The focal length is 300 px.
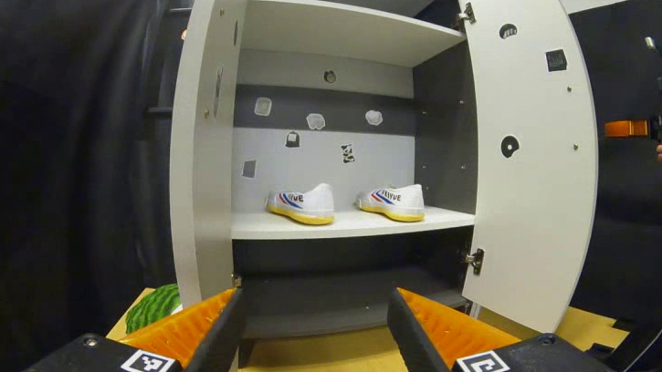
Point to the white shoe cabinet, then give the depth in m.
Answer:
(336, 31), 0.581 m

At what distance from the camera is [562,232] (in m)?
0.320

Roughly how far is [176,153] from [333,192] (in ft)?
2.122

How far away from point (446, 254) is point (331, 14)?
647 millimetres

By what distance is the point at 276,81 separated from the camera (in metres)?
0.719

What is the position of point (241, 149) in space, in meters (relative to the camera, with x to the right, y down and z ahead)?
(-0.231, -0.107, 0.722)

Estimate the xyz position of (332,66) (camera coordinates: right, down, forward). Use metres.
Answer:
(0.008, -0.379, 0.750)

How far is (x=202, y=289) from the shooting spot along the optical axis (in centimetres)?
17.3

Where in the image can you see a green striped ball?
[152,305]

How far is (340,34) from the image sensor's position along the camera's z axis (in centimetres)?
59.5

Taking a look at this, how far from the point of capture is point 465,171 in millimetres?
586

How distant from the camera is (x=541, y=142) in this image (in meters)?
0.370

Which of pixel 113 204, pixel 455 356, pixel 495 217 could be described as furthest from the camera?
pixel 113 204

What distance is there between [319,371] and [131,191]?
85.3 centimetres

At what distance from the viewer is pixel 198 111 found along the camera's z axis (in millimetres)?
164

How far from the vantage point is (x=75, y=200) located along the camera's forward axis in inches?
20.81

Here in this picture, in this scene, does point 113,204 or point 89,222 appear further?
point 113,204

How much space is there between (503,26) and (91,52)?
991 mm

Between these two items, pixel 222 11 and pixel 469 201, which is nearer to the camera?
pixel 222 11
